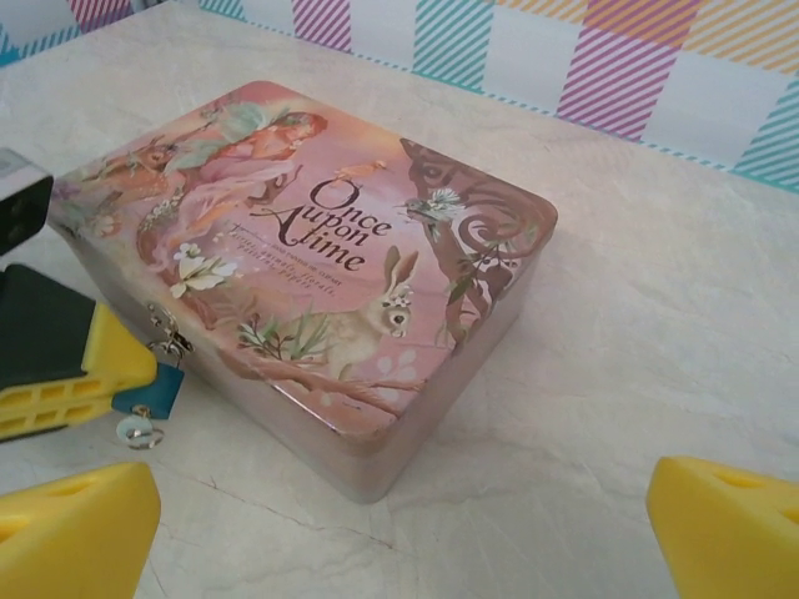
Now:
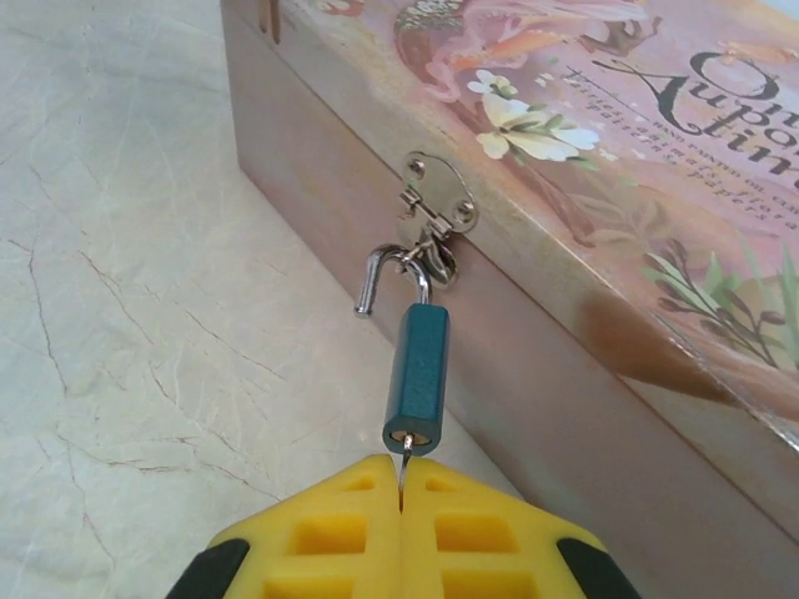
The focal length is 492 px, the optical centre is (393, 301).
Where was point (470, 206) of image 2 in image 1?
[172, 322]
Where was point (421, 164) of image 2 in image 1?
[151, 307]
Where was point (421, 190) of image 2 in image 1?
[156, 316]
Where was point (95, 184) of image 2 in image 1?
hidden
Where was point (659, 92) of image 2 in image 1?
[283, 223]
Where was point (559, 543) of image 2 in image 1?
on the gripper
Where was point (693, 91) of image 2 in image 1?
[304, 215]
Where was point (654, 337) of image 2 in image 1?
[235, 362]
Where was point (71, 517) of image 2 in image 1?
hidden
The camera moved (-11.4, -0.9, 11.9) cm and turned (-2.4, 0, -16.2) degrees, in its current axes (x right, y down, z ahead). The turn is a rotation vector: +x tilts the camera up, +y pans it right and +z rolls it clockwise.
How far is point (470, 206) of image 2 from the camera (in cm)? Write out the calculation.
Match in image 1: (172, 322)
Lens distortion: small
With the camera's turn undone = (172, 322) rotated by (2.4, 0, 16.2) degrees = (177, 239)
Shift in x = 177 - 470 = -293 px
Pixels from centre = 177 - 393 = -216 px
Depth = (focal length * move right - pixels from centre * move ahead) / shift = (492 * (-11.4) - (-216) * 11.9) / (-293) = (-5608.8 - (-2570.4)) / (-293) = -3038.4 / (-293) = 10.4 cm
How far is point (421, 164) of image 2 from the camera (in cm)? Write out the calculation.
Match in image 1: (151, 307)
Lens distortion: small
With the camera's turn undone = (151, 307) rotated by (2.4, 0, 16.2) degrees = (161, 219)
Shift in x = 161 - 421 = -260 px
Pixels from centre = 161 - 393 = -232 px
Depth = (focal length * move right - pixels from centre * move ahead) / shift = (492 * (-11.4) - (-232) * 11.9) / (-260) = (-5608.8 - (-2760.8)) / (-260) = -2848 / (-260) = 11.0 cm
